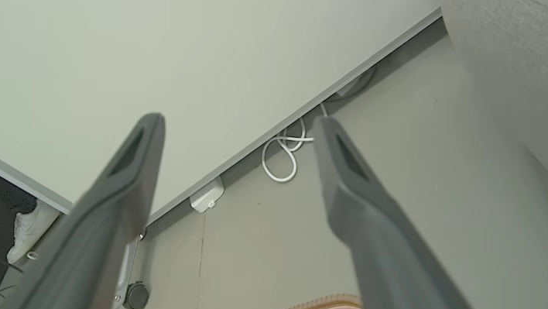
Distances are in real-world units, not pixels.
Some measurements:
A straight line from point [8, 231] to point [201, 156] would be 165 centimeters long.
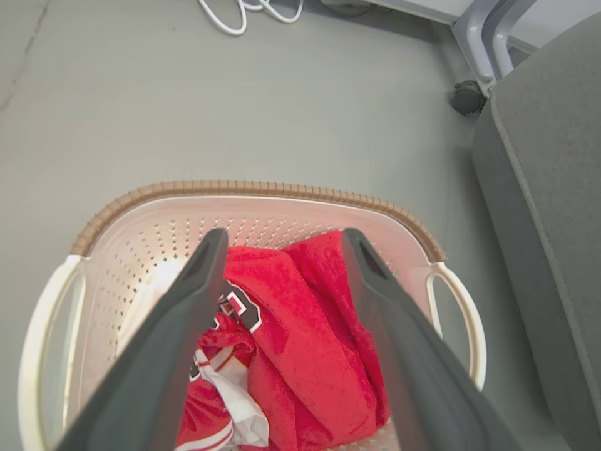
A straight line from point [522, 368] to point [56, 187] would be 66 centimeters long.
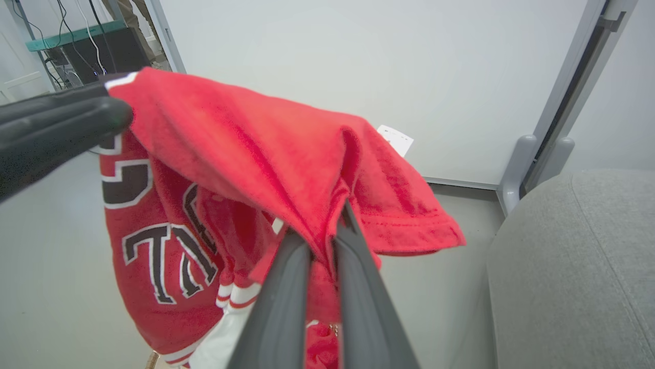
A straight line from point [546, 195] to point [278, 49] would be 63 centimeters long.
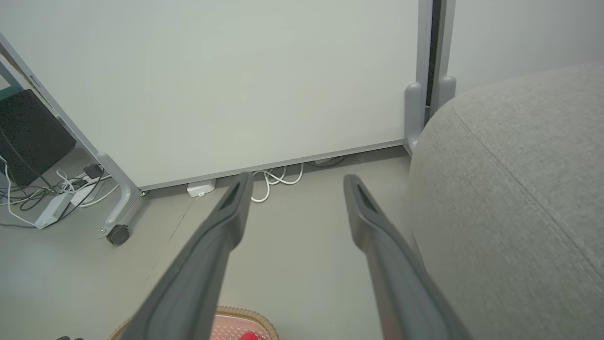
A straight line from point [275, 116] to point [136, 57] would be 36 centimeters long.
